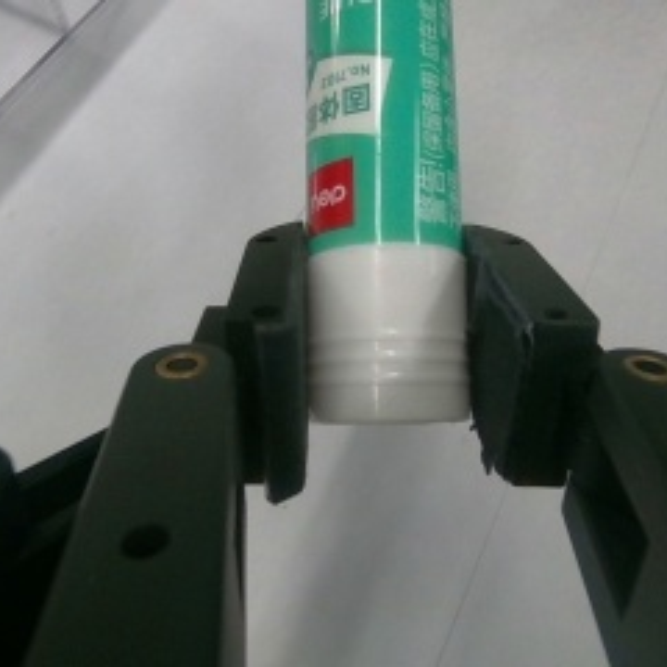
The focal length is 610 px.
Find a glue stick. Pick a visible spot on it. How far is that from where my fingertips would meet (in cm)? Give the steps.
Where the fingertips would meet: at (368, 307), depth ≈ 10.8 cm
Glue stick: at (387, 368), depth ≈ 8.2 cm
Ahead = object depth - fingertip depth = 8.2 - 10.8 = -2.6 cm
Right of the fingertips ≈ 0.1 cm
Down from the fingertips ≈ 0.9 cm
Straight-line distance = √(ahead² + right² + down²) = √((-2.6)² + 0.1² + 0.9²) = 2.8 cm
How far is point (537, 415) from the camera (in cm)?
7.6
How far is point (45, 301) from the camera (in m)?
0.18
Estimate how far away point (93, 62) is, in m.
0.22
